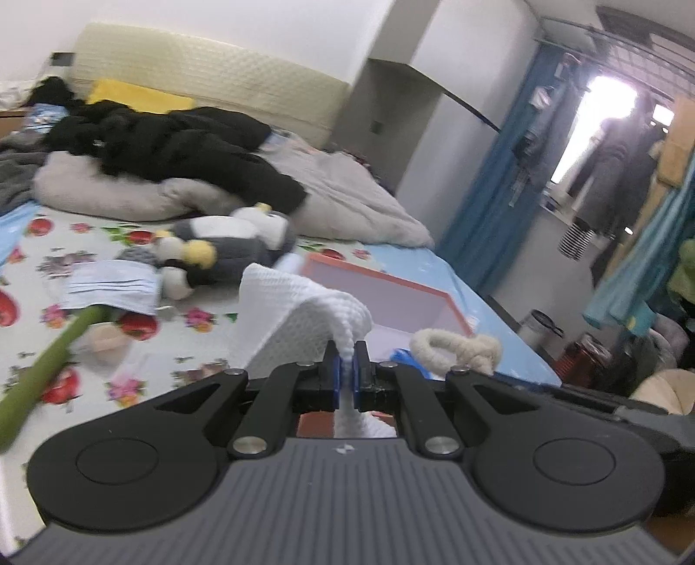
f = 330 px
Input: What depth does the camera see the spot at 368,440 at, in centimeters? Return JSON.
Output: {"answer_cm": 6.1}
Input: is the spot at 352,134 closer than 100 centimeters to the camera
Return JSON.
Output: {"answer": false}
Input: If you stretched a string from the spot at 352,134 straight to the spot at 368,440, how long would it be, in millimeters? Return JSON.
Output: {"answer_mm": 2386}
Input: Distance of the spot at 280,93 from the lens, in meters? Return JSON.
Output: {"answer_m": 1.783}
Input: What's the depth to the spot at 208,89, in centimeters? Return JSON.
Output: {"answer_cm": 156.9}
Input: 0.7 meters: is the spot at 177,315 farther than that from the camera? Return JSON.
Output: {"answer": false}
